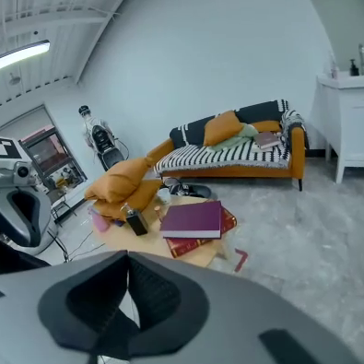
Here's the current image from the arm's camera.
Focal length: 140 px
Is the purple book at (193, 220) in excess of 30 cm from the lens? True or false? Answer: True.
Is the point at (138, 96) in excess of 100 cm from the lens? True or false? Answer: True.
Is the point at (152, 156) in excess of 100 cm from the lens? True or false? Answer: True.
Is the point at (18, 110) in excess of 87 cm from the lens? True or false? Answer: True.
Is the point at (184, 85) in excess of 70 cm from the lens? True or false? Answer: True.
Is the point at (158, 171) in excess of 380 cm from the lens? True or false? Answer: False.
